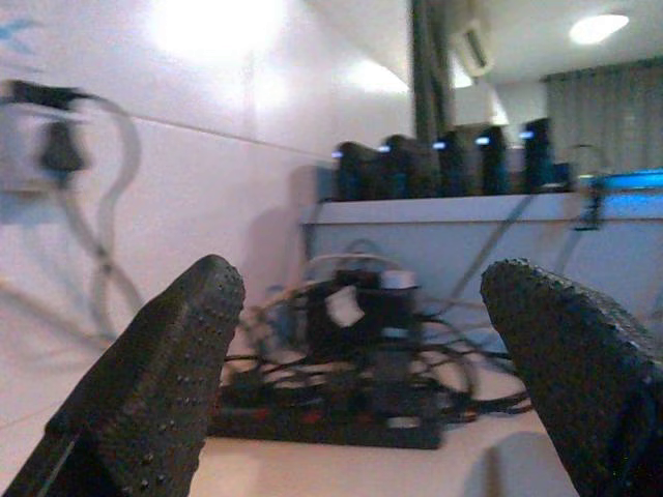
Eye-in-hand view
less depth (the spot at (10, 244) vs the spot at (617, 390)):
The spot at (617, 390)
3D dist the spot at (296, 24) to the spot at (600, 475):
31.6 inches
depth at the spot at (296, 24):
28.8 inches
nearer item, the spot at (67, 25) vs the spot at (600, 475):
The spot at (600, 475)
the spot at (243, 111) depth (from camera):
23.8 inches
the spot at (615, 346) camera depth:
2.5 inches
